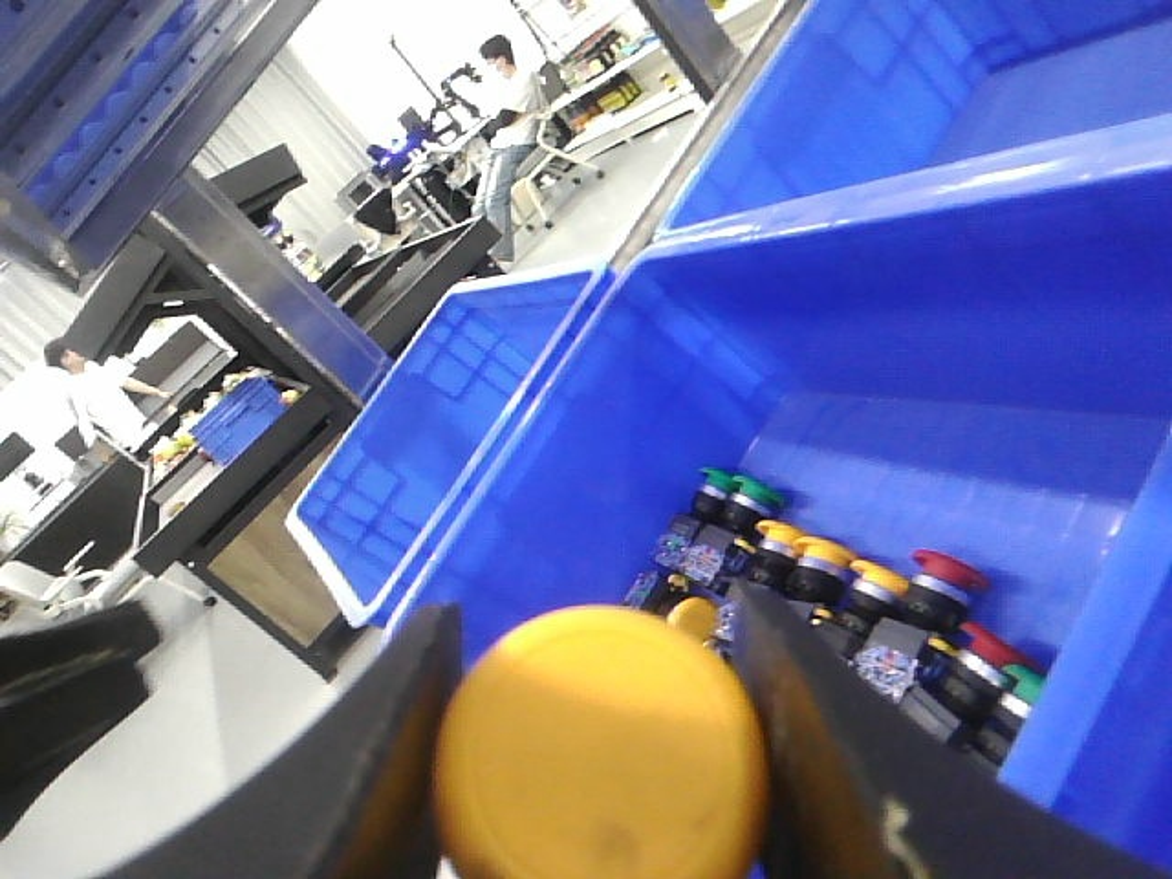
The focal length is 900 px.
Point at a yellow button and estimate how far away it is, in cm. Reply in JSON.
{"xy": [599, 751], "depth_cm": 9.5}
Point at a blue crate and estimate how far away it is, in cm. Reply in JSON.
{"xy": [389, 493], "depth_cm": 101.2}
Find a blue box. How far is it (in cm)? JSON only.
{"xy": [876, 90], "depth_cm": 69.0}
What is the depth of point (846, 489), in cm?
56.5
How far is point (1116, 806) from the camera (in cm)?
21.7
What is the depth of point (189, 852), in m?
0.065
